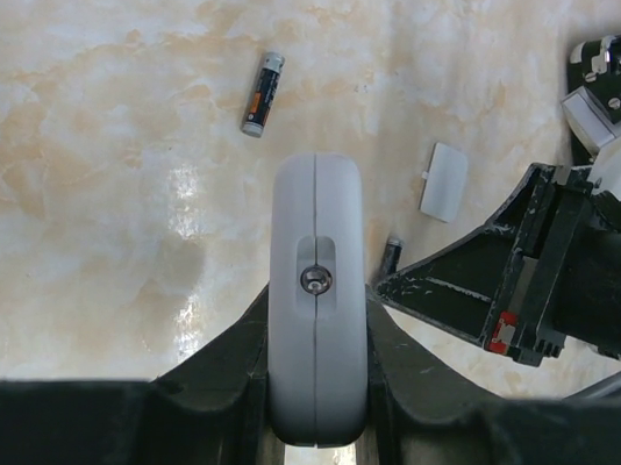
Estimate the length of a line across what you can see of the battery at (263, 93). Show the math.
Physical size ≈ 4.4 cm
Edge pixels: (250, 135), (276, 53)
Size in the image = √((276 − 250)² + (135 − 53)²) = 86 px
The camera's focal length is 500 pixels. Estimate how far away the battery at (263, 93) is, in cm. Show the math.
Depth = focal length × physical size ÷ size in the image = 500 × 4.4 ÷ 86 = 25.6 cm
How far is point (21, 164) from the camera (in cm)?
19.5
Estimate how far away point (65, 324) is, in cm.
21.1
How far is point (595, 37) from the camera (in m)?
0.46
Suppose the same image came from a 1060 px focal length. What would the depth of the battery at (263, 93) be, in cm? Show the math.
Depth = focal length × physical size ÷ size in the image = 1060 × 4.4 ÷ 86 = 54.2 cm
